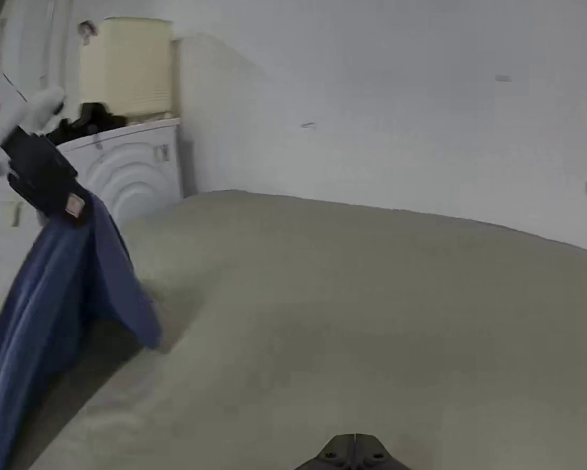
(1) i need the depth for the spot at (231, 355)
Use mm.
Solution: The camera is 343 mm from the spot at (231, 355).
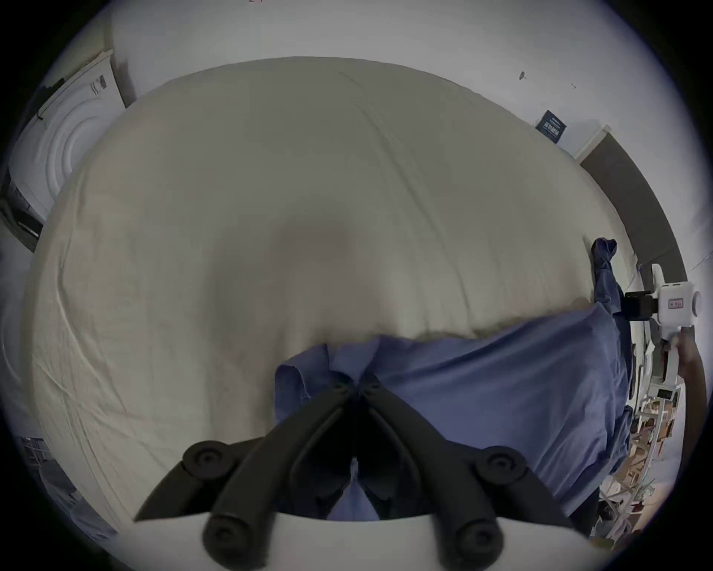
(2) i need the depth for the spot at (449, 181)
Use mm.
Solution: The camera is 185 mm from the spot at (449, 181).
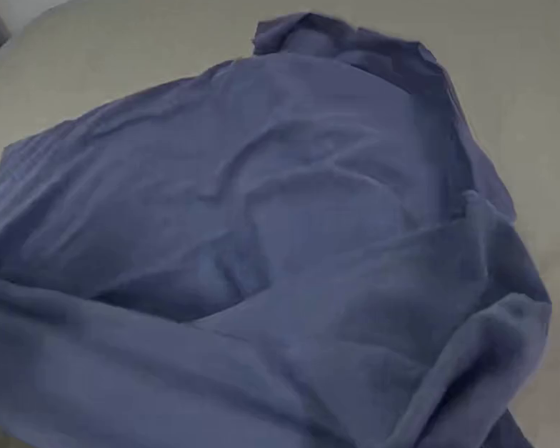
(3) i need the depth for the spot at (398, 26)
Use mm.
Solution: The camera is 388 mm from the spot at (398, 26).
